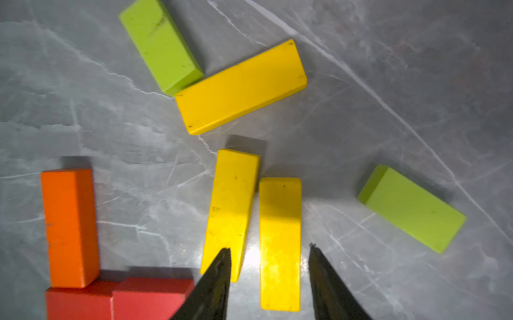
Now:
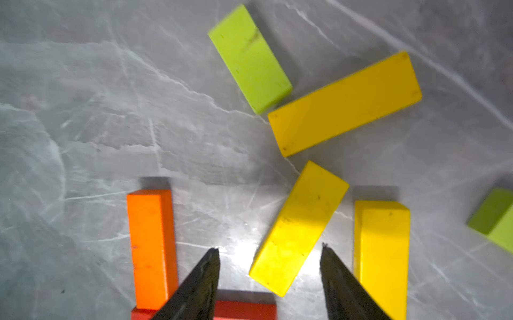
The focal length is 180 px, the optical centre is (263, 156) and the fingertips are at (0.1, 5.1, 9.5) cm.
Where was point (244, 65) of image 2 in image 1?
[153, 47]
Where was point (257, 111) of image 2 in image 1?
[165, 91]
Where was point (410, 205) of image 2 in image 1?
[309, 181]
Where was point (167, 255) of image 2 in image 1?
[82, 233]
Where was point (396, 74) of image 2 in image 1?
[285, 59]
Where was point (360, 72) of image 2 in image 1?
[255, 57]
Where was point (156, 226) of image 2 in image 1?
[71, 204]
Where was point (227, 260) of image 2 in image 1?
[147, 237]
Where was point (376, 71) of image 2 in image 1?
[268, 56]
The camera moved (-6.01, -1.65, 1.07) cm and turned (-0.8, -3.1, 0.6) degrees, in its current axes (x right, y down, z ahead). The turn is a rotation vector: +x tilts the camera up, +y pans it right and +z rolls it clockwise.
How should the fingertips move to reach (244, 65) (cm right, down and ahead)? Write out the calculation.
In image 1: (153, 47)
Lens distortion: small
With the camera's turn undone = (153, 47) rotated by (0.8, 3.1, -0.6) degrees = (164, 48)
Disparity in x = 164 - 244 = -80 px
Pixels from centre = 164 - 263 = -99 px
Depth = (focal length * move right - pixels from centre * move ahead) / disparity = (180 * (-6.01) - (-99) * 1.07) / (-80) = (-1081.8 - (-105.93)) / (-80) = -975.87 / (-80) = 12.2 cm
Right of the camera: about -1.3 cm
Down from the camera: about -5.7 cm
From the fingertips = (right, down, depth) - fingertips = (-1.3, -5.7, 12.2) - (0.1, 5.1, 9.5) = (-1.4, -10.8, 2.7) cm
Would closing now pinch that exact spot? no
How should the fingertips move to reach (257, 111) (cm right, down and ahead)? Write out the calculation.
In image 1: (165, 91)
Lens distortion: small
With the camera's turn undone = (165, 91) rotated by (0.8, 3.1, -0.6) degrees = (176, 91)
Disparity in x = 176 - 257 = -81 px
Pixels from centre = 176 - 263 = -87 px
Depth = (focal length * move right - pixels from centre * move ahead) / disparity = (180 * (-6.01) - (-87) * 1.07) / (-81) = (-1081.8 - (-93.09)) / (-81) = -988.71 / (-81) = 12.2 cm
Right of the camera: about -0.4 cm
Down from the camera: about -2.8 cm
From the fingertips = (right, down, depth) - fingertips = (-0.4, -2.8, 12.2) - (0.1, 5.1, 9.5) = (-0.5, -7.9, 2.7) cm
Would closing now pinch that exact spot? no
